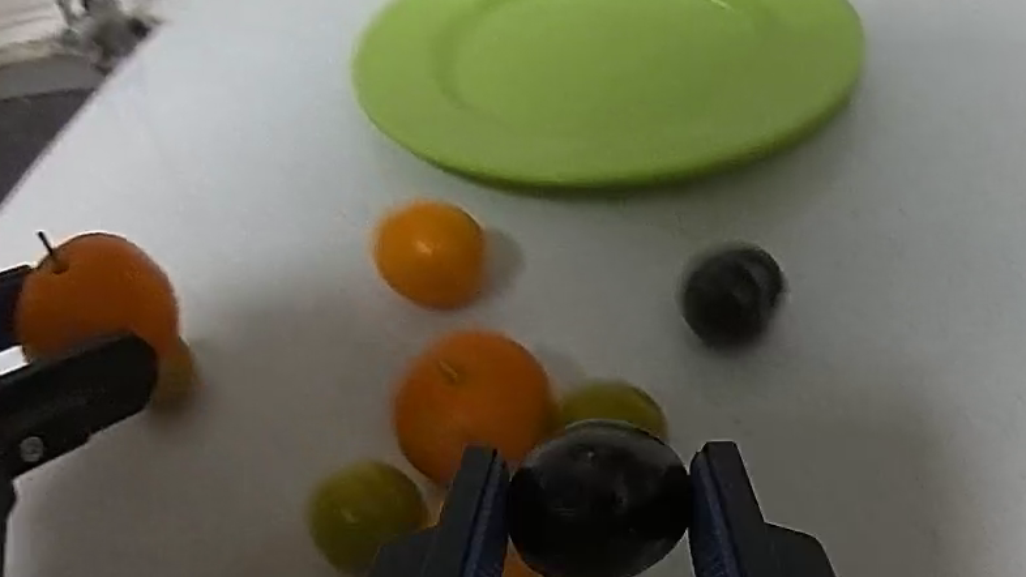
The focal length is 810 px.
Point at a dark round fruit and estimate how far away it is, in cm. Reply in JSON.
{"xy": [597, 504], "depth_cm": 10.9}
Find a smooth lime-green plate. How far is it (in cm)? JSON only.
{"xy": [597, 56], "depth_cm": 34.2}
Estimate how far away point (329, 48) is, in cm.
38.2
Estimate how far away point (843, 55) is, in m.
0.305
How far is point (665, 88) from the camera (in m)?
0.318
